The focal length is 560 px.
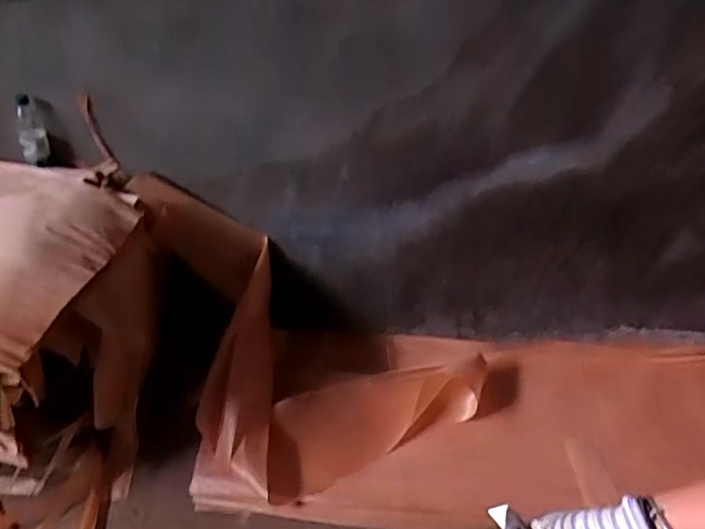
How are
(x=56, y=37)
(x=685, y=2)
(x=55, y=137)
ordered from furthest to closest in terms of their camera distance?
(x=55, y=137)
(x=56, y=37)
(x=685, y=2)

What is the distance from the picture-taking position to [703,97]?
46.89 inches

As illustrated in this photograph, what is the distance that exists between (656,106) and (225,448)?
1275mm

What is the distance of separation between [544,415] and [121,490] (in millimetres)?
1105

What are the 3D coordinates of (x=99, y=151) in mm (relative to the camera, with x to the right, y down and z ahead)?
(-638, -284, 1390)

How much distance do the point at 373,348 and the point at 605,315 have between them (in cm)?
64.5

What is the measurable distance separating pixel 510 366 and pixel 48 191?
1.254m

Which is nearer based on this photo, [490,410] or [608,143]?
[608,143]

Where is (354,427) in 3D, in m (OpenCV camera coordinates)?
(0.004, 0.433, 1.499)

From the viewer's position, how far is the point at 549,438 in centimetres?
145.6

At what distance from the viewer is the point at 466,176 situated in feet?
4.698

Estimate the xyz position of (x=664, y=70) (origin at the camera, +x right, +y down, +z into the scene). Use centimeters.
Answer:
(62.7, -39.1, 117.0)

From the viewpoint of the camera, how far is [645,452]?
143.8 centimetres

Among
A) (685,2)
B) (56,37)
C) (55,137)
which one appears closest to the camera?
(685,2)

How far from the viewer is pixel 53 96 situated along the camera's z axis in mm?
1380

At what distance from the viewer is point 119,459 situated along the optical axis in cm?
143.2

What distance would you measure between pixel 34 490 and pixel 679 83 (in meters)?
1.796

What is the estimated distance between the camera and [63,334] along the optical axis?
3.913 ft

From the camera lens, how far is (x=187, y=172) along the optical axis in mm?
1624

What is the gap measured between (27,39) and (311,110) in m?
0.661

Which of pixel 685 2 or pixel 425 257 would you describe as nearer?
pixel 685 2

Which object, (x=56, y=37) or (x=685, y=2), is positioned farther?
(x=56, y=37)

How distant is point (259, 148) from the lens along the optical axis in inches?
57.24
